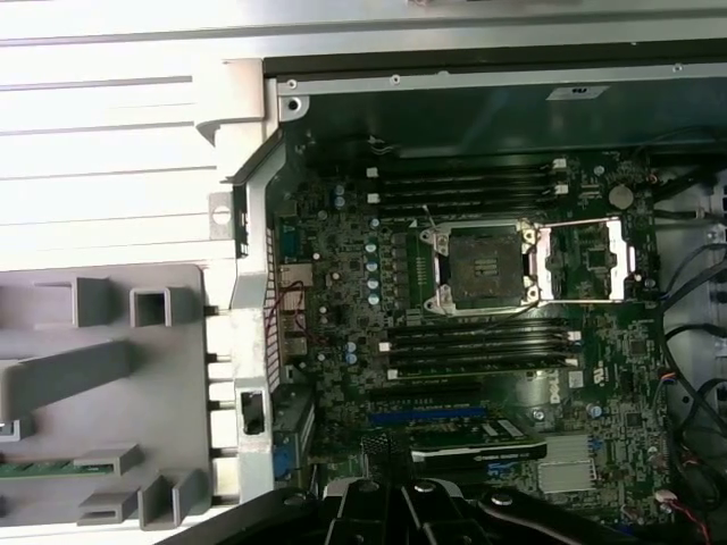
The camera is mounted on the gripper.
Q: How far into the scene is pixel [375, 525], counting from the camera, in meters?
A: 0.088
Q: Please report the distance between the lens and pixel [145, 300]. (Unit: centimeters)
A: 34.4
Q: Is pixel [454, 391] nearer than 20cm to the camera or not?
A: nope
